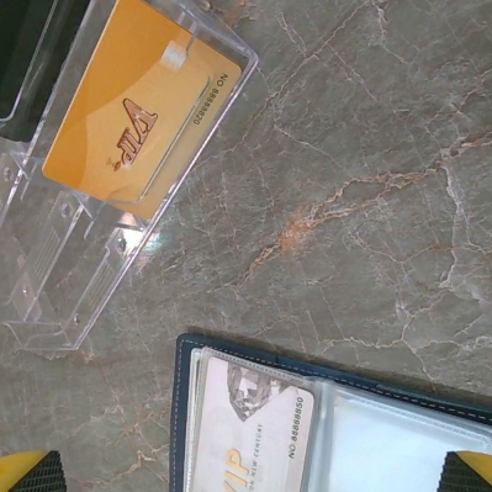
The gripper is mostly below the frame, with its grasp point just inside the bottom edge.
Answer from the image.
### Tell me whether the card holder at (179, 444) is left or right of the end effector. Reply in plain English.
From the hand's current position, the card holder at (179, 444) is to the left.

### how far left right up down to get on the orange card at (139, 105)
Reply in plain English.
The sideways and vertical offset from the gripper's axis to the orange card at (139, 105) is 0.047 m to the left and 0.055 m up.

### Estimate how much forward motion is left before the fingertips draw level with the orange card at (139, 105). Reply in plain English.
Ignoring sideways offset, the orange card at (139, 105) is ahead of the fingertips along the tool axis by 0.149 m.

### How far must I push the gripper forward so the fingertips line up with the card holder at (179, 444)? Reply in plain English.
For the fingertips to be even with the card holder at (179, 444), the arm must advance 0.109 m.

